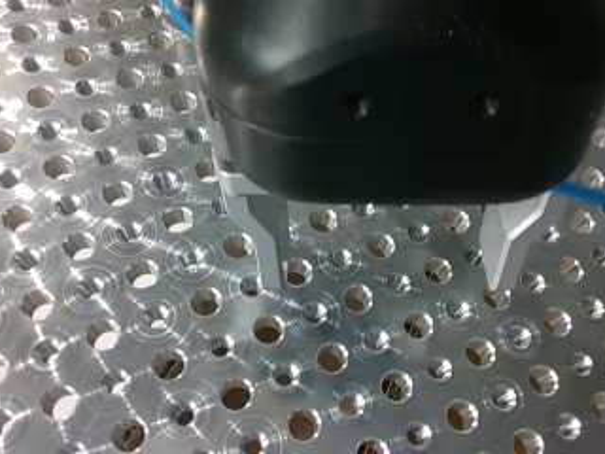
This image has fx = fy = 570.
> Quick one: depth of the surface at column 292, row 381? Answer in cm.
16.1 centimetres
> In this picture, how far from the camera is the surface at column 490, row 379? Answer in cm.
16.5 centimetres
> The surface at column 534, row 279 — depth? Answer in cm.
18.3 centimetres
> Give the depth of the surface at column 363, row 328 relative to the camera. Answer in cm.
16.9 centimetres
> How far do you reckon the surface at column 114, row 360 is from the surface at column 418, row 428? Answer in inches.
3.4 inches
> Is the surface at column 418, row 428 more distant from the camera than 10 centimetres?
Yes
